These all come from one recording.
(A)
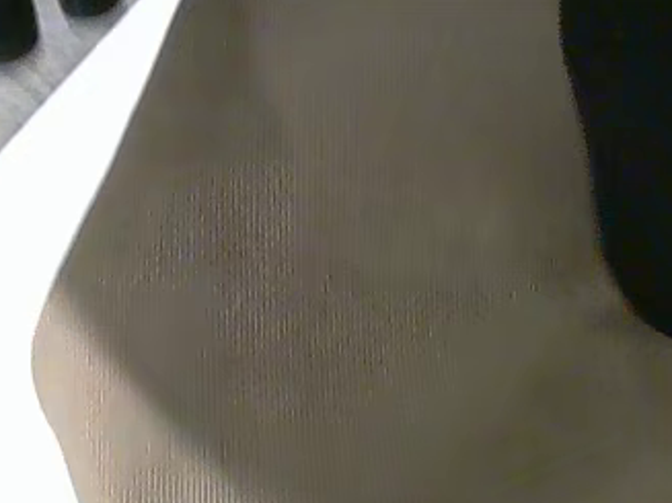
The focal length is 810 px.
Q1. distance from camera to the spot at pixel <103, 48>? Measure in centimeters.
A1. 60

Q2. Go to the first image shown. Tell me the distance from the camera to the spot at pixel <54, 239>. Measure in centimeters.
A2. 42

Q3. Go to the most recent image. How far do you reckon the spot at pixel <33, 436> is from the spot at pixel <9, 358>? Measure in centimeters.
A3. 7

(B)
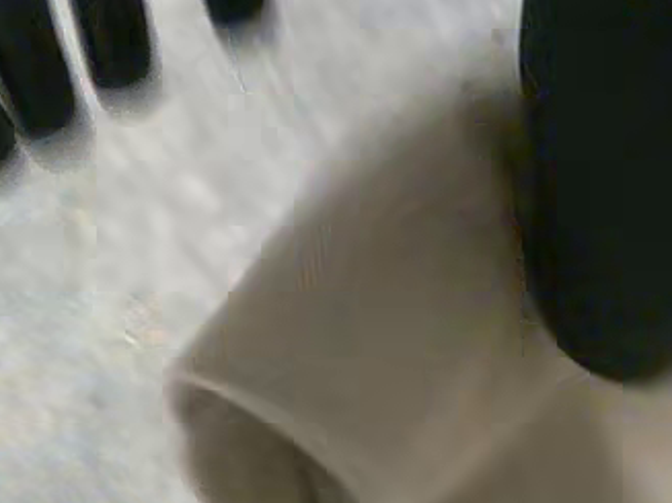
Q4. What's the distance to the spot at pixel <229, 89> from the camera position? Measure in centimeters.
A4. 49

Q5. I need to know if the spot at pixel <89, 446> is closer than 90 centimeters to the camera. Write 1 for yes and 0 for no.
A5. 1

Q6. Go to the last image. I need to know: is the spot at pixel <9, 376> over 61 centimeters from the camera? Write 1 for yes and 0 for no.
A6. 0

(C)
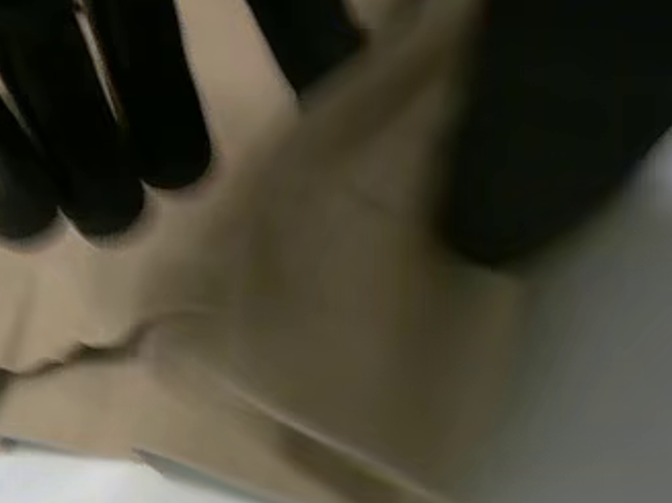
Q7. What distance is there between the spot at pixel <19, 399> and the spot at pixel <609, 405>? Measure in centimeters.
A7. 15

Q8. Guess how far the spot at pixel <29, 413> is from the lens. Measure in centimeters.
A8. 21

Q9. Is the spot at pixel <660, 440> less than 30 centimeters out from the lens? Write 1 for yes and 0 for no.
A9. 1

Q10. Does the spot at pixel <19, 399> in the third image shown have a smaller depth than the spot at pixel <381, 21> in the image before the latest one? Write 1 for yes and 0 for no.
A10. 1

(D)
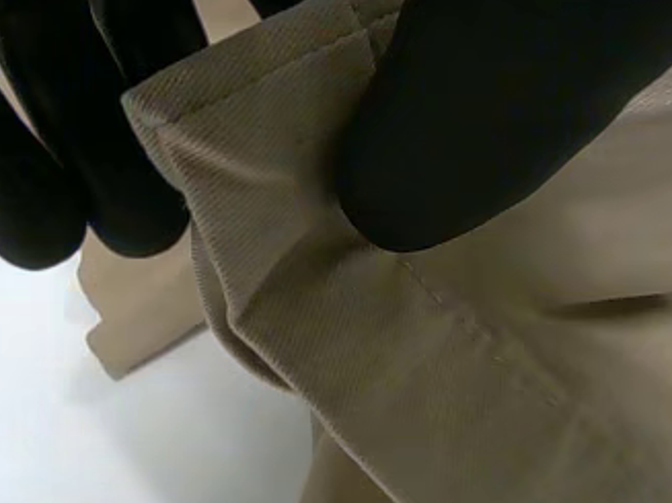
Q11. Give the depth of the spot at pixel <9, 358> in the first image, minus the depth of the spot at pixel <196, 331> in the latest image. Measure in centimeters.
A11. 7

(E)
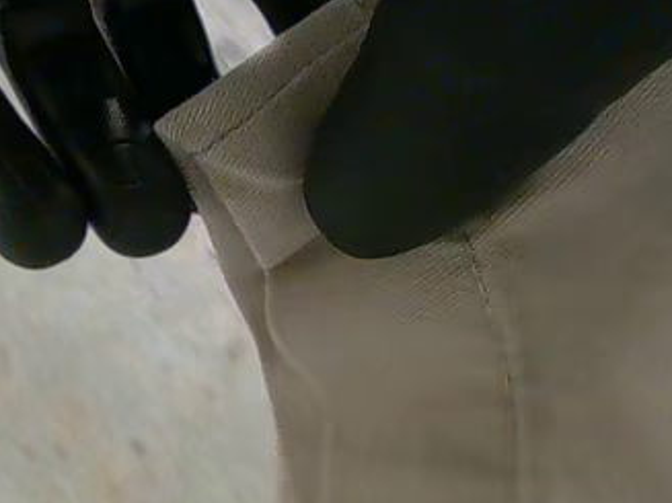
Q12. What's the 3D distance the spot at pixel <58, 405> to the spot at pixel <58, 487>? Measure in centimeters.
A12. 6

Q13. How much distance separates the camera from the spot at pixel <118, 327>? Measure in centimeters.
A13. 63

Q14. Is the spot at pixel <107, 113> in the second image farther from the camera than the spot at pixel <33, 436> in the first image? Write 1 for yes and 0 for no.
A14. 1

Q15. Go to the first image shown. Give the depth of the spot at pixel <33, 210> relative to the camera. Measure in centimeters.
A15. 47

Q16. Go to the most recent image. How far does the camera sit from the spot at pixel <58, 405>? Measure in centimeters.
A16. 60

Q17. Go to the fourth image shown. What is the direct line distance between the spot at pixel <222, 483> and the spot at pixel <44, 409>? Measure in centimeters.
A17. 9

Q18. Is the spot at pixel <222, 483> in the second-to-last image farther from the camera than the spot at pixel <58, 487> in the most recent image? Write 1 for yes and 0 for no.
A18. 0

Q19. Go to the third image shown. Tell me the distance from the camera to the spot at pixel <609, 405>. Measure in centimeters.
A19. 14

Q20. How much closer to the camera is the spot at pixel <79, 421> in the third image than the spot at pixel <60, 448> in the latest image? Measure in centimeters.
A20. 39

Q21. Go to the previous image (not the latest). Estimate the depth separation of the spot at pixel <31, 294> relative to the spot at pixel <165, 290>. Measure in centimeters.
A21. 5

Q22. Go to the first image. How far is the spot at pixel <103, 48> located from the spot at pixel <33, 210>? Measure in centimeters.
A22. 19

